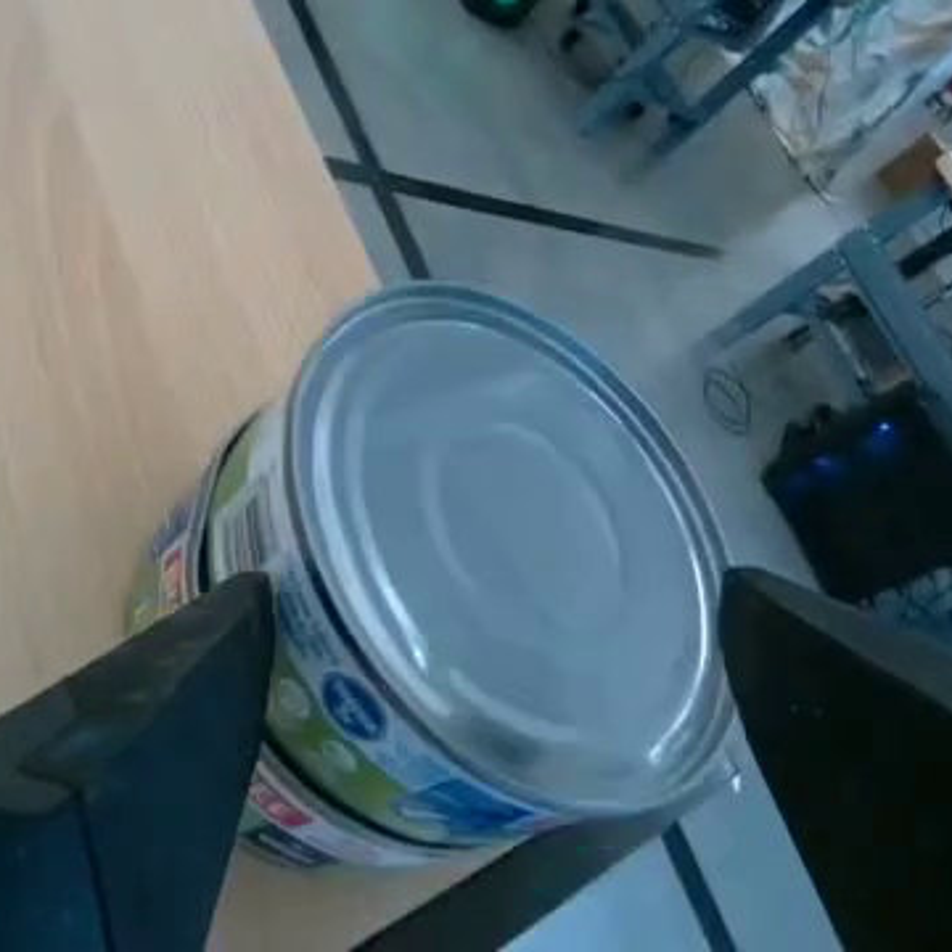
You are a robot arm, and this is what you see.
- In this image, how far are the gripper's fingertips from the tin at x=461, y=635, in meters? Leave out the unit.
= 0.006
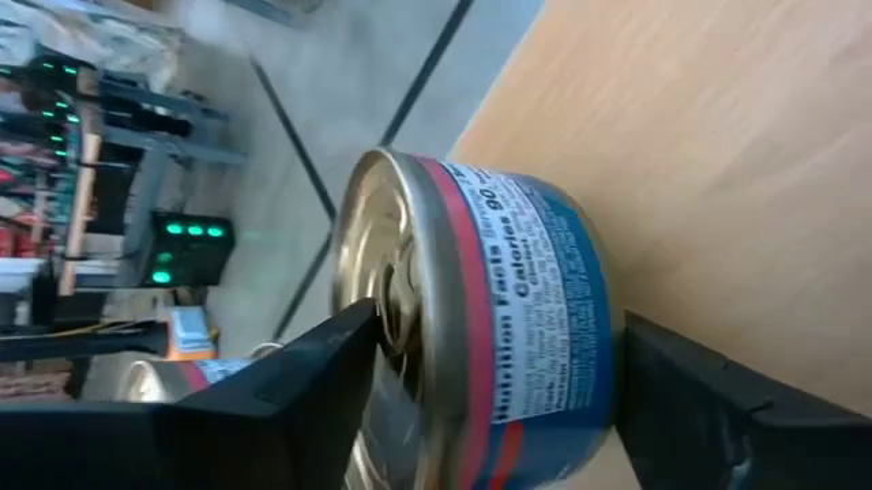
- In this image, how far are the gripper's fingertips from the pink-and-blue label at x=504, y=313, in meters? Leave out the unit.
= 0.031
